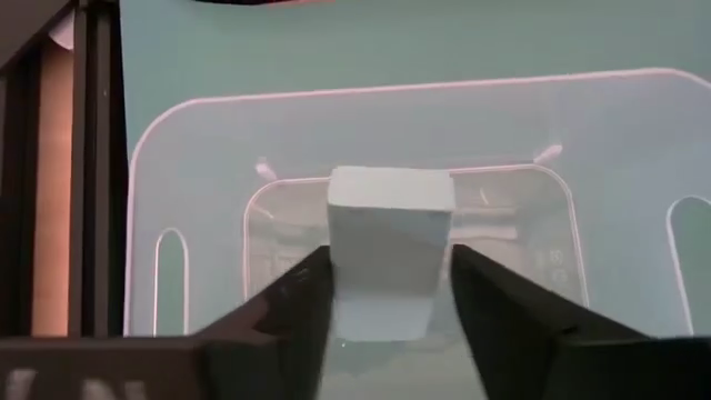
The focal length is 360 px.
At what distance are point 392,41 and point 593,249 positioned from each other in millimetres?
160

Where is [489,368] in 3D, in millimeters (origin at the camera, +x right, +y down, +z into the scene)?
(30, 38, 82)

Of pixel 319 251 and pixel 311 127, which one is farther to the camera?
pixel 311 127

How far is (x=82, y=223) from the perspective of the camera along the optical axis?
178 millimetres

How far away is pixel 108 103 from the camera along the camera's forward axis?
7.49 inches

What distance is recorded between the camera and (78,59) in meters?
0.19

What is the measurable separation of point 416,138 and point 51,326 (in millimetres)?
209

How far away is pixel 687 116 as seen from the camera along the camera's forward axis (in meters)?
0.20

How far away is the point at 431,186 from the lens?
91 mm

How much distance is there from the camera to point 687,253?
0.19 m

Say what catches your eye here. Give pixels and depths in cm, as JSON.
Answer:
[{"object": "mint-teal block", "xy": [388, 250], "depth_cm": 9.7}]

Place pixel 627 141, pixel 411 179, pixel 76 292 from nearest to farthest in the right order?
1. pixel 411 179
2. pixel 76 292
3. pixel 627 141

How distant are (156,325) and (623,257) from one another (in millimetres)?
246

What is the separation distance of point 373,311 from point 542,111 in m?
0.16

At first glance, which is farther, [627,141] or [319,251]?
[627,141]

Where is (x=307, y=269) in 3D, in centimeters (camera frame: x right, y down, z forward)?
(-1.2, 1.6, 8.7)

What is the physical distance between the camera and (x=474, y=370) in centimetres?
17.5

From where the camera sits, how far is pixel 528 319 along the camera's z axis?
65 millimetres
